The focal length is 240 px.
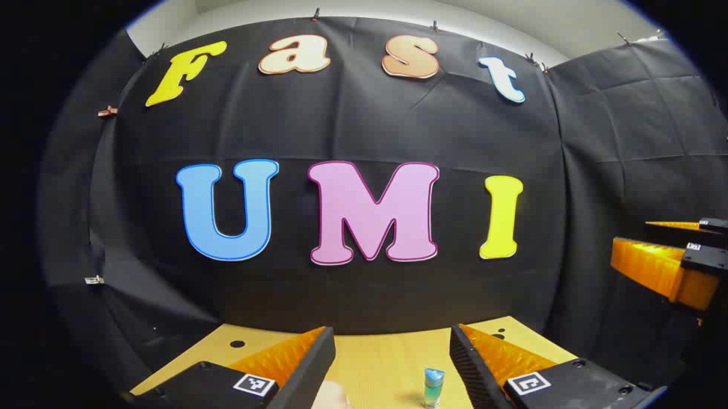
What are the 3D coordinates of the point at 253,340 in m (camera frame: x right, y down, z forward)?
(-0.401, 0.514, 0.631)

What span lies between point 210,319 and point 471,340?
97.2 cm

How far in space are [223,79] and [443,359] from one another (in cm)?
126.4

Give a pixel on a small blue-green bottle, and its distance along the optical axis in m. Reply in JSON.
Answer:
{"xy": [433, 386], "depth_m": 0.304}

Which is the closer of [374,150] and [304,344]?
[304,344]

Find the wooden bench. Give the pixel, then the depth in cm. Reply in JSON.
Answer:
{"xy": [392, 372], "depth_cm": 48.3}

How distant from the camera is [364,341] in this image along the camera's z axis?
661 millimetres

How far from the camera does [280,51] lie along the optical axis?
0.656 m

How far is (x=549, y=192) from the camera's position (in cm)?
66.6

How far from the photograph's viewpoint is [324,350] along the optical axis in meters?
0.111

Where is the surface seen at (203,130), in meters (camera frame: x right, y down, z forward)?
(-0.544, -0.285, 0.635)

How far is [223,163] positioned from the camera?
0.632 meters

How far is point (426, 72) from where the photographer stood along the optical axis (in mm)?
681

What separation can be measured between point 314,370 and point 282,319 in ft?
2.329

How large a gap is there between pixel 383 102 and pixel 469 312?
0.814 meters

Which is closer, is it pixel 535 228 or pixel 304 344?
pixel 304 344

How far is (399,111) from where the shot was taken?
0.668 m

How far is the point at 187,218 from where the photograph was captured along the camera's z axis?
60.9cm
